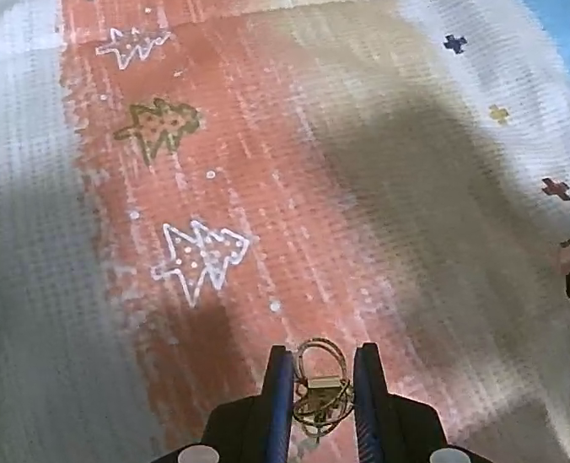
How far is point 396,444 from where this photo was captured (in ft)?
0.27

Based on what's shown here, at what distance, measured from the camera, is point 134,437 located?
17.7 centimetres

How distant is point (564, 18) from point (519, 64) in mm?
94

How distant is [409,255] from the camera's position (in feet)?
0.75

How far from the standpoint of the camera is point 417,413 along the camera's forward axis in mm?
91

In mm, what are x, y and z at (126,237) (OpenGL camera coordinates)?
(-68, -2, -215)

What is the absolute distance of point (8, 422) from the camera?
17.1 cm

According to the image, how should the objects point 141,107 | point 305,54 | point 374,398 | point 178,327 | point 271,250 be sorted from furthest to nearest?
point 305,54 → point 141,107 → point 271,250 → point 178,327 → point 374,398

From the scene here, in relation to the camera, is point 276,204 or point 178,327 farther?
point 276,204

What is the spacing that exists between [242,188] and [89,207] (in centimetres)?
7.0

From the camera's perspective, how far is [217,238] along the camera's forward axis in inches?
8.70

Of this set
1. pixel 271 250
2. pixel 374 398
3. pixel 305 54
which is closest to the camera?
pixel 374 398

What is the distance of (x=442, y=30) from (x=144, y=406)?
0.28 m

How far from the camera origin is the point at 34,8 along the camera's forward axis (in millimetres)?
259

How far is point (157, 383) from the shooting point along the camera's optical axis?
0.19 metres

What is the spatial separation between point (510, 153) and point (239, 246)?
0.16 metres

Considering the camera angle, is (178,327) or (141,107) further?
(141,107)

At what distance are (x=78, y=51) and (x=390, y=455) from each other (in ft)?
0.87

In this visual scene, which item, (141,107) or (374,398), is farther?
(141,107)

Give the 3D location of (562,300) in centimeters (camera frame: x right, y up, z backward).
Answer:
(13.5, -3.4, -22.5)

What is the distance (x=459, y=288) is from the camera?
224 mm

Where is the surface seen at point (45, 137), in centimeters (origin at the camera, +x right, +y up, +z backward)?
(-11.9, 4.6, -23.3)

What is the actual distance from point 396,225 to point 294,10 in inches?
5.97
